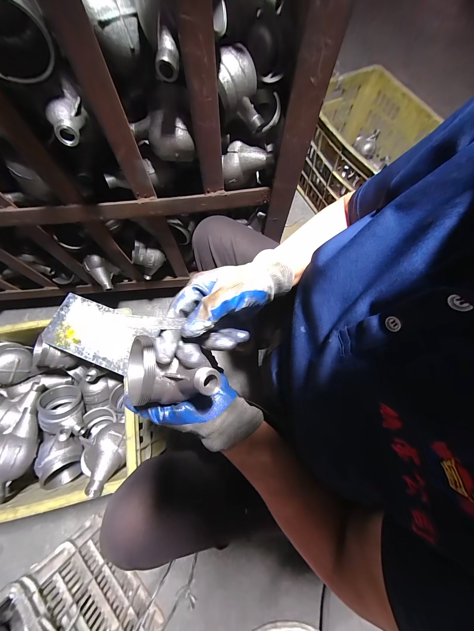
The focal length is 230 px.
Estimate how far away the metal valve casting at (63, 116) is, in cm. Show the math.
Edges: (63, 77), (74, 147)
Actual size ~ 9.0 cm
Apparent size = sqrt((74 - 63)**2 + (147 - 77)**2) = 71 px
Depth = focal length * actual size / apparent size = 230 * 9.0 / 71 = 29.2 cm
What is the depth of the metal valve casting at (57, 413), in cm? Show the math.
Edges: (59, 385), (59, 433)
Actual size ~ 10.7 cm
Apparent size = 433 - 385 = 48 px
Depth = focal length * actual size / apparent size = 230 * 10.7 / 48 = 51.3 cm
